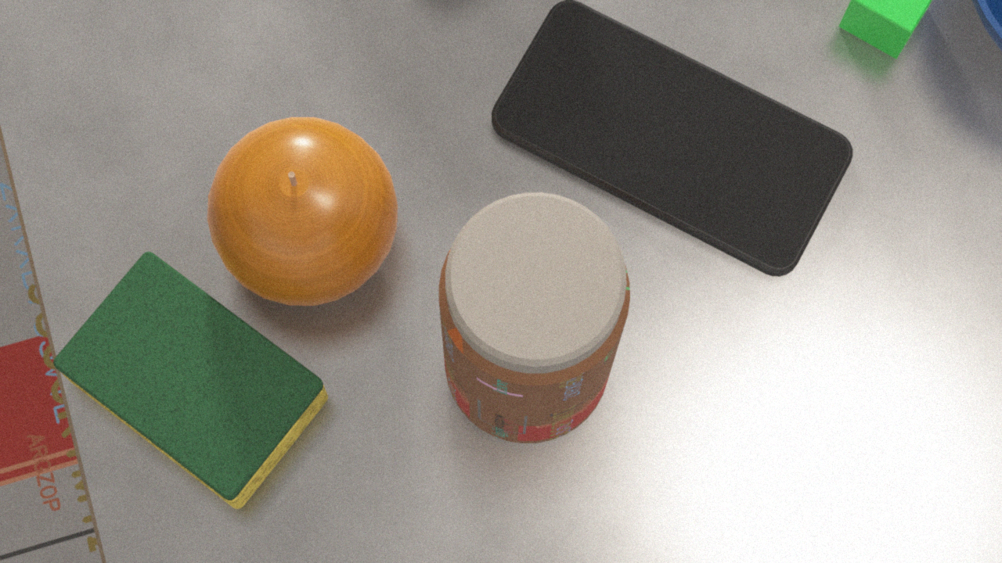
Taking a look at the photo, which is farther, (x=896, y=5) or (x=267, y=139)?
(x=896, y=5)

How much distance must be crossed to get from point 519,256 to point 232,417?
16.0cm

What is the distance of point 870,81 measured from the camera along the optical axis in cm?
78.5

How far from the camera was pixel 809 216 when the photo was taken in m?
0.759

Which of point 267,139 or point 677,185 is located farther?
point 677,185

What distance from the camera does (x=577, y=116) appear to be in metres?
0.770

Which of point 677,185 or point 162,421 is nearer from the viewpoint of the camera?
point 162,421

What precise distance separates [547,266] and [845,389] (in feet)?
0.620

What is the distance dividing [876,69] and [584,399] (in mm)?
222

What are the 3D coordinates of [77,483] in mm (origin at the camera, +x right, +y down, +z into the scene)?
(-344, 165, 1436)

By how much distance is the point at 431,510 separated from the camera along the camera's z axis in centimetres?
73.1

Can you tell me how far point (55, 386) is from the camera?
1.458 m

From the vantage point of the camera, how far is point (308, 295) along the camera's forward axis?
2.330 feet

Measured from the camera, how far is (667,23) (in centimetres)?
79.2

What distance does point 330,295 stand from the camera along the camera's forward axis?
716 mm

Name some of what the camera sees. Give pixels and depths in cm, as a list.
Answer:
- phone (672, 137): 76.8 cm
- sponge (192, 379): 71.5 cm

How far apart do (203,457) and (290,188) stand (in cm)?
11.4

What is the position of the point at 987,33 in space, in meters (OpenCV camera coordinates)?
(0.218, -0.112, 0.792)
